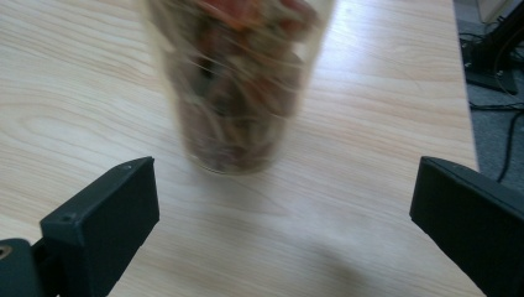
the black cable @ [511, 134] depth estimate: 99.4 cm
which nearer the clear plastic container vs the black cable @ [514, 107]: The clear plastic container
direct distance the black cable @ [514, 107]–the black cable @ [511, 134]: 15.8 cm
